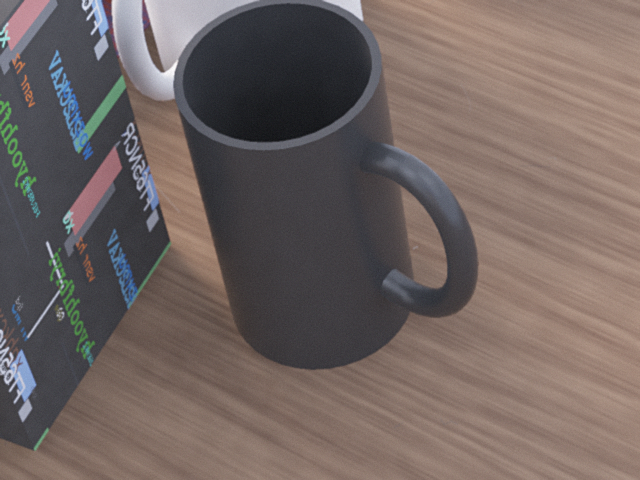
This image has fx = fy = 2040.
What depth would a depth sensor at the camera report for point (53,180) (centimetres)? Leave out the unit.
64.9
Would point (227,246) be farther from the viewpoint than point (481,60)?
No.
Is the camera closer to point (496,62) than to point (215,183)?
No.
